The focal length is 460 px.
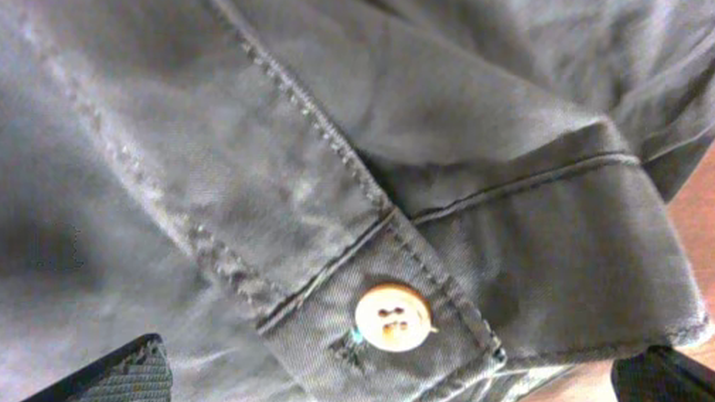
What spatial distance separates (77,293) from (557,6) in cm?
15.1

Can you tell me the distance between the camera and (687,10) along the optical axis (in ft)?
0.428

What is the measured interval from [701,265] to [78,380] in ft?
1.018

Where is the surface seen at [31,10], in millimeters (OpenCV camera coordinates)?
(-62, -37, 92)

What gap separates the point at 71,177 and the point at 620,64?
0.159 m

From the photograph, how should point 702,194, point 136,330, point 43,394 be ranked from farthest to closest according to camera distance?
point 702,194 > point 136,330 > point 43,394

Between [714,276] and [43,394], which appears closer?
[43,394]

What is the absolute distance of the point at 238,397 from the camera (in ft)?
0.438

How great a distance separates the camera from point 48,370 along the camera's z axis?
113mm

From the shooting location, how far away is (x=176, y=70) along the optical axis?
4.01 inches

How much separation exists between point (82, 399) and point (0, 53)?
0.070 meters

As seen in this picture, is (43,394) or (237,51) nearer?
(43,394)

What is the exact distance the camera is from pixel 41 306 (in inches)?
4.39

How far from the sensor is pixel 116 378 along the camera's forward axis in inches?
3.23

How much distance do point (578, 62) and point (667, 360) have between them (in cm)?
10.1

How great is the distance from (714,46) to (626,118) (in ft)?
0.108

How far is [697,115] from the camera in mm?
149

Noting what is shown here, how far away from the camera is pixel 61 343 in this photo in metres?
0.114

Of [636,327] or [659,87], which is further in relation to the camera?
[659,87]

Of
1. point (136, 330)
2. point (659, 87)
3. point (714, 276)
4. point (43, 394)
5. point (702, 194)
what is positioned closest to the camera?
point (43, 394)

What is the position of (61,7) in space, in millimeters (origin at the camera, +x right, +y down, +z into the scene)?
(-57, -38, 93)

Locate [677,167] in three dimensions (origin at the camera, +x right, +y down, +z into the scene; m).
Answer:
(0.121, -0.013, 0.163)

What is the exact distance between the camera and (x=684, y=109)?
0.490ft
